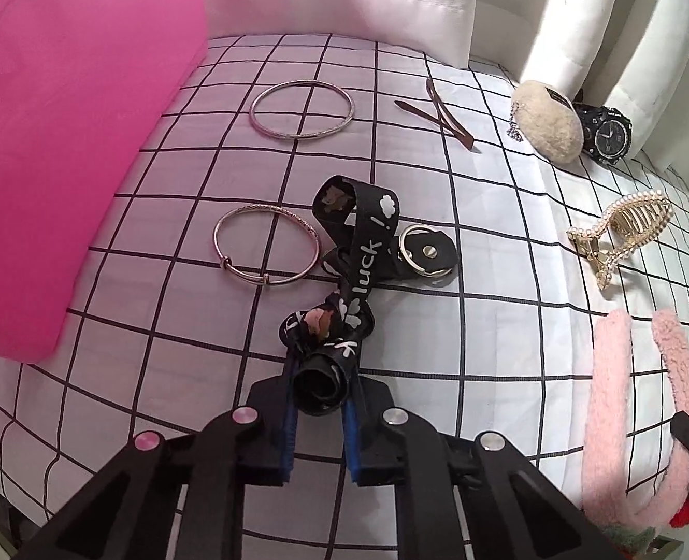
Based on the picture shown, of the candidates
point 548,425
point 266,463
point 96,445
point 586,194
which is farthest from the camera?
point 586,194

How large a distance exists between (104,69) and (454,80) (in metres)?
0.27

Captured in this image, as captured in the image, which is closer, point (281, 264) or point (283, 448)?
point (283, 448)

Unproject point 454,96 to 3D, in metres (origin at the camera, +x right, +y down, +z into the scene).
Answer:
(0.091, -0.146, 0.215)

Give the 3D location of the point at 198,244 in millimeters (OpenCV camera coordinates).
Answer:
(-73, -18, 146)

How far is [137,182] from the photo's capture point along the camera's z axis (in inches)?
6.33

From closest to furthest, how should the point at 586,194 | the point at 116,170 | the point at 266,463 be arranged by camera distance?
the point at 266,463, the point at 116,170, the point at 586,194

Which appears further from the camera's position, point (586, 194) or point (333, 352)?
point (586, 194)

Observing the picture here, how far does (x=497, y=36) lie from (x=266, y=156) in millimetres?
286

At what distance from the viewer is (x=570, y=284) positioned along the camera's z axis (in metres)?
0.15

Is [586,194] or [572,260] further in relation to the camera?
[586,194]

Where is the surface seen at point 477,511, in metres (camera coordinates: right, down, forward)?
(0.032, 0.053, 0.054)

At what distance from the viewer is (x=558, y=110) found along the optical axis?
0.17 meters

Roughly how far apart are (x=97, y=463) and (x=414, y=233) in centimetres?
19.0

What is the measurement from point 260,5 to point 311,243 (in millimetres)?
279

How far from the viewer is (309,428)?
0.385ft

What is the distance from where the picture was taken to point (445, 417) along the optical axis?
0.401 feet

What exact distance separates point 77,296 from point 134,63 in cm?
14.3

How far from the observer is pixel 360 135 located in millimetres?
185

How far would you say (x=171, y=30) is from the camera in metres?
0.15

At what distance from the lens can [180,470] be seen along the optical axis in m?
0.06

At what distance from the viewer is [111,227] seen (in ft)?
0.48

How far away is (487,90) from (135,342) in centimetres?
31.7
